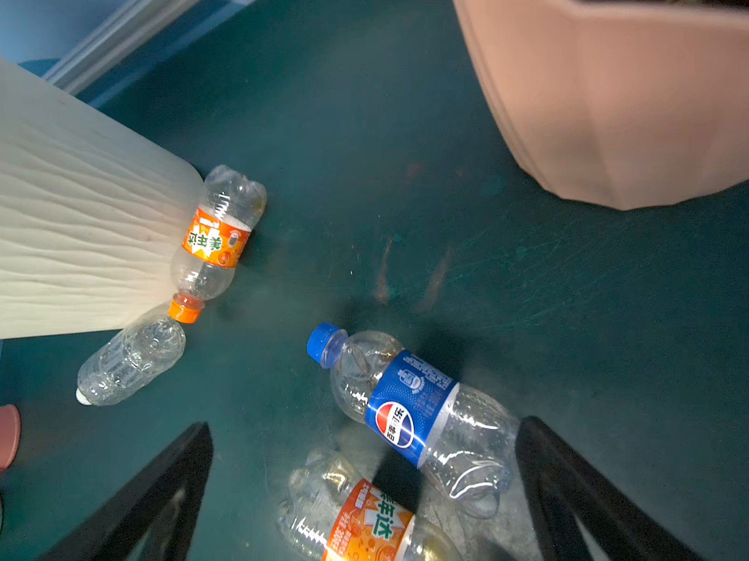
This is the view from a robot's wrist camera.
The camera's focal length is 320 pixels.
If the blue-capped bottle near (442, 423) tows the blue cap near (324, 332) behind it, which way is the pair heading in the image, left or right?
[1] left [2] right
[2] right
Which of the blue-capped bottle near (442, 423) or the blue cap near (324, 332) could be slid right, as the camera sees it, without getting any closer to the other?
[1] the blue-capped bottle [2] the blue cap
[1] the blue-capped bottle
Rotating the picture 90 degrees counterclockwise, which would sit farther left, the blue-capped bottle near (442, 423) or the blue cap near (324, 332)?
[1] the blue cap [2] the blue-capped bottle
[1] the blue cap
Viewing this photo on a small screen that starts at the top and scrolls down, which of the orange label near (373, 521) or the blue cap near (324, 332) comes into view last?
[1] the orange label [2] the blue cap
[1] the orange label
